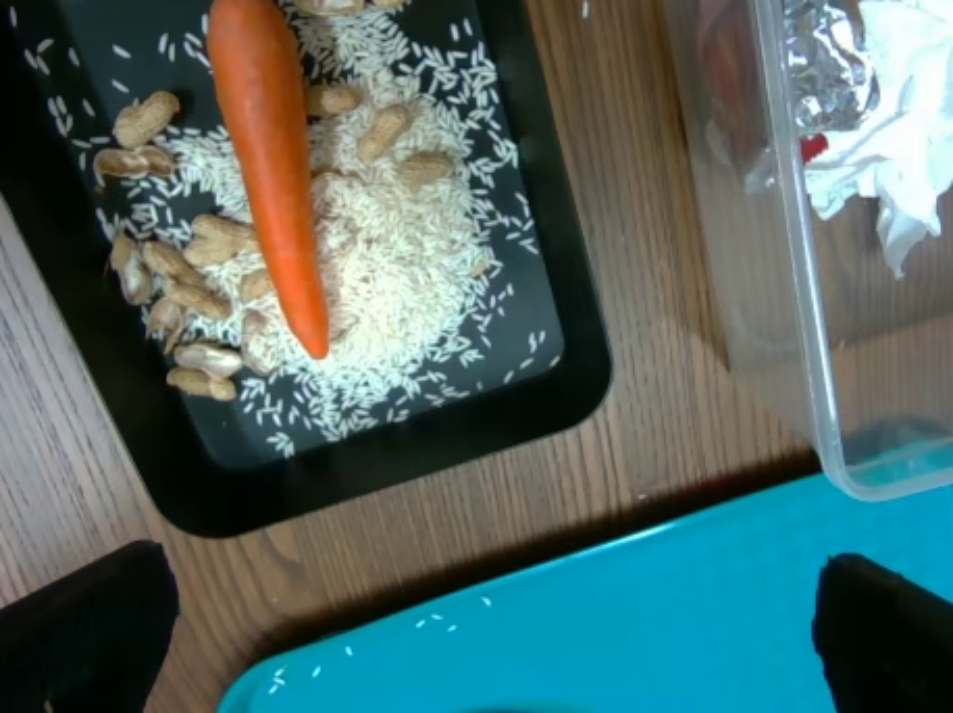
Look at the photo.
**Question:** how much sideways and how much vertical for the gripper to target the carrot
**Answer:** 8 cm left, 6 cm up.

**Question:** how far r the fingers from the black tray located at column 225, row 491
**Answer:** 23 cm.

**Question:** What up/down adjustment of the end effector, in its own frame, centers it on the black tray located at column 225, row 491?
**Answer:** 11 cm down.

